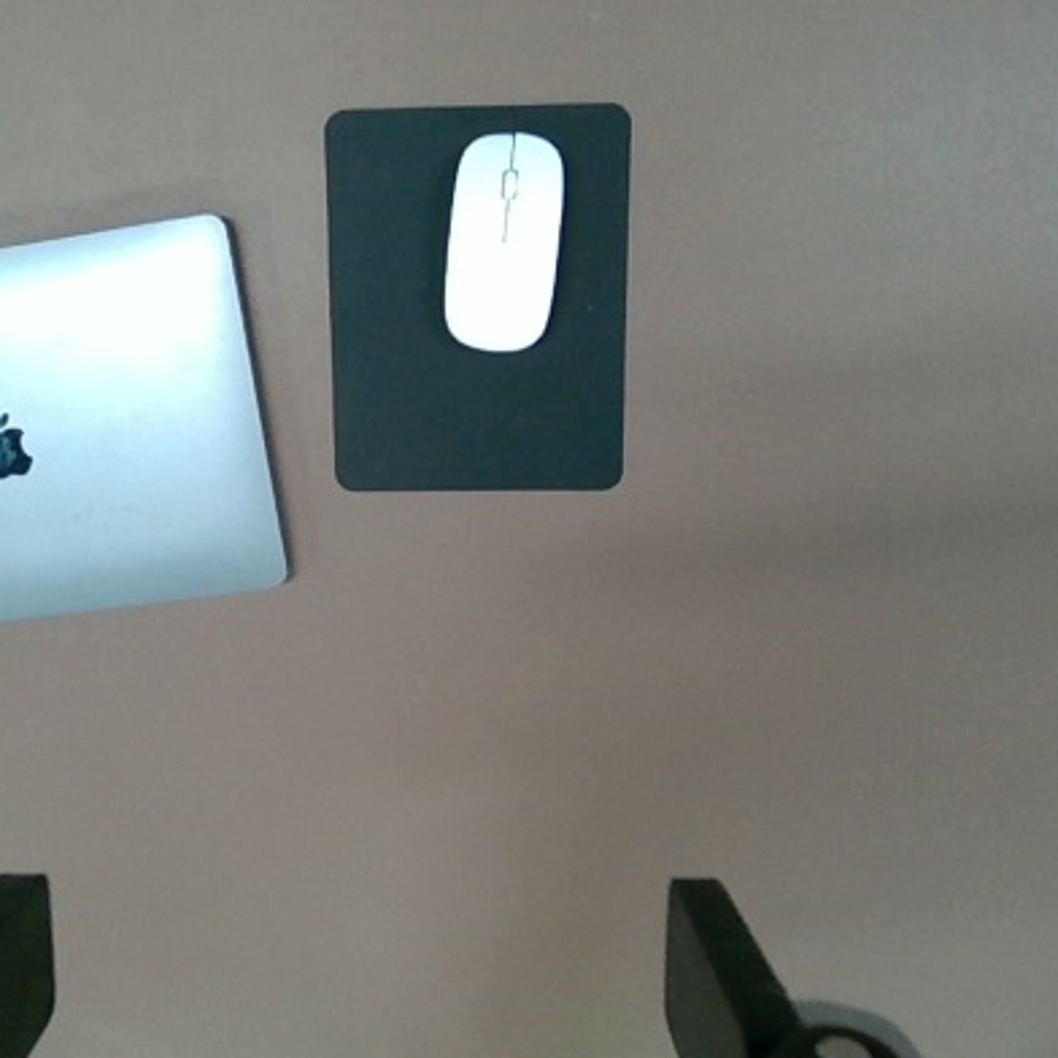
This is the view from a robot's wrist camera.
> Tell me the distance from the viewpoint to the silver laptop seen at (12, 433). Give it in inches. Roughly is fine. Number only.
24
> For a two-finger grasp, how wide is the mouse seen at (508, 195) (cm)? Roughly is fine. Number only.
6
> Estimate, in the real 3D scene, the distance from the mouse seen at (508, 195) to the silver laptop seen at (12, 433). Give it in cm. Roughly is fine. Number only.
31
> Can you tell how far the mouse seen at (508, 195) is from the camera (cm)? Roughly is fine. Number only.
55
